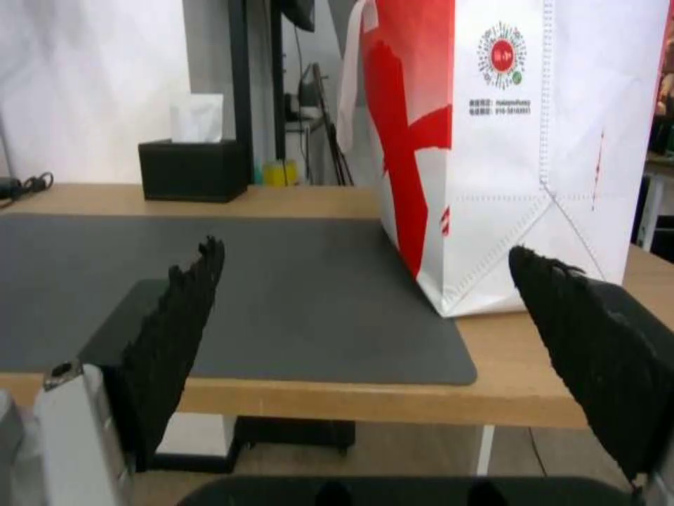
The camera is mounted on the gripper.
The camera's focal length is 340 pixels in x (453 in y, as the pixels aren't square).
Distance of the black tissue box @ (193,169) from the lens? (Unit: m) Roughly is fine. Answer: approximately 0.73 m
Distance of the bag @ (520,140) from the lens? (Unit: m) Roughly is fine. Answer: approximately 0.32 m
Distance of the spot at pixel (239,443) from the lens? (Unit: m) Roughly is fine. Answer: approximately 1.28 m
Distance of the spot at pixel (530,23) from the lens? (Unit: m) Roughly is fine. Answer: approximately 0.31 m
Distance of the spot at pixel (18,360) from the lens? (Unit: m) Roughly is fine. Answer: approximately 0.30 m
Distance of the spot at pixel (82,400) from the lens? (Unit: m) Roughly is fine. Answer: approximately 0.06 m
